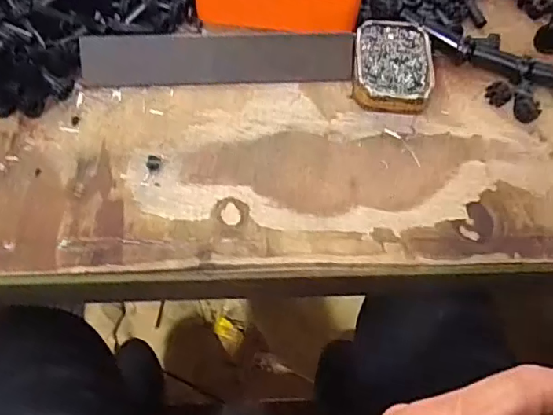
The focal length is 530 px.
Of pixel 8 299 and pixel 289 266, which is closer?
pixel 289 266

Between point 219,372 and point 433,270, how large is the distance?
760 millimetres

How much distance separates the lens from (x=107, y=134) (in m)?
0.398

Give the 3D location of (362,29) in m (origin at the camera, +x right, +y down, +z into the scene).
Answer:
(0.072, -0.149, 0.448)

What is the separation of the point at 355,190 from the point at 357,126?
0.059 m

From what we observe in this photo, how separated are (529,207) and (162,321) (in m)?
0.794

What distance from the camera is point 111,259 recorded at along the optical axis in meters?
0.342

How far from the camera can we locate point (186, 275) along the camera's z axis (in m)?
0.350

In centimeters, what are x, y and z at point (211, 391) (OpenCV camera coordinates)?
(-12.6, 35.5, 102.5)

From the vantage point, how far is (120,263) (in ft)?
1.117

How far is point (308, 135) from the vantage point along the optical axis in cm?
41.4

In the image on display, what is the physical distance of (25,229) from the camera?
351 millimetres

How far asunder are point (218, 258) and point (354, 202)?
0.106 metres

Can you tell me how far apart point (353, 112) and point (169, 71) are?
15.2 centimetres

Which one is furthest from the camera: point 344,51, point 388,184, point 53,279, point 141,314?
point 141,314

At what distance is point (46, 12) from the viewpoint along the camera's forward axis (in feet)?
1.396

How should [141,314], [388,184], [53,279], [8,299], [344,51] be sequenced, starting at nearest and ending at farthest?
1. [53,279]
2. [388,184]
3. [344,51]
4. [8,299]
5. [141,314]

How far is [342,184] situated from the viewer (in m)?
0.392

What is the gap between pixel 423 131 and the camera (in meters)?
0.421

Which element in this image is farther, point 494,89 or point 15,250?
point 494,89

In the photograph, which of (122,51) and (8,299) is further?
(8,299)

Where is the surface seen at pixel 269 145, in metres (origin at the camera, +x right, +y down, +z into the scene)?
(-0.005, -0.047, 0.406)

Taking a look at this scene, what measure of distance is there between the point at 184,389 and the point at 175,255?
69.7 cm
